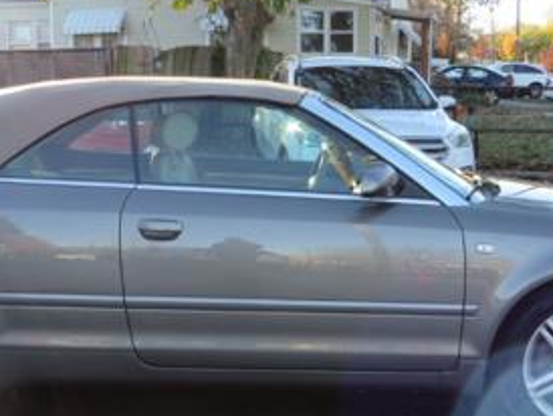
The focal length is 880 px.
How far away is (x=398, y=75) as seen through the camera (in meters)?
10.5

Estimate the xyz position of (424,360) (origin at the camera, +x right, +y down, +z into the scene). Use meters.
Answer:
(0.62, 0.63, 3.71)

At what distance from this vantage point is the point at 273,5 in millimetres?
15225

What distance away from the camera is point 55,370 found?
371 cm

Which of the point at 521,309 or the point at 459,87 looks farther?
the point at 459,87

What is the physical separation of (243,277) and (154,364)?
0.54 m

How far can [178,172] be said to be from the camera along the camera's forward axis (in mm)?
3754

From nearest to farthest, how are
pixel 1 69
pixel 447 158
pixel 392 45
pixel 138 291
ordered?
pixel 138 291 → pixel 447 158 → pixel 1 69 → pixel 392 45

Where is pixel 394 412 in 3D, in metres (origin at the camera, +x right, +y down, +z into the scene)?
(0.55, 0.96, 4.19)

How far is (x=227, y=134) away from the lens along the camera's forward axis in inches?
151

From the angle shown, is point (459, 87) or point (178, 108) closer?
point (178, 108)

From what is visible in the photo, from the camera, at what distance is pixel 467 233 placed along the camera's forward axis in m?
3.66

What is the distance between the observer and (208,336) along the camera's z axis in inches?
145

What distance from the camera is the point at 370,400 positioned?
14.2 ft

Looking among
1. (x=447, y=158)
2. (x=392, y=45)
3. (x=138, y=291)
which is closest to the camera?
(x=138, y=291)

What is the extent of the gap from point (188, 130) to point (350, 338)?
1.13 m

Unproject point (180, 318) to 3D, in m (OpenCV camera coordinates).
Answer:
(-0.40, 0.45, 3.65)

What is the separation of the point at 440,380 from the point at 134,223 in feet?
4.74

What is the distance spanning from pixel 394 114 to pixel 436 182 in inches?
234

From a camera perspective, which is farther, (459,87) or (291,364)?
(459,87)

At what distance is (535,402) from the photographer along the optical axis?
3871 millimetres

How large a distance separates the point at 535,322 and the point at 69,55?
47.7 feet

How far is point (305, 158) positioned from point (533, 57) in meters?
79.7
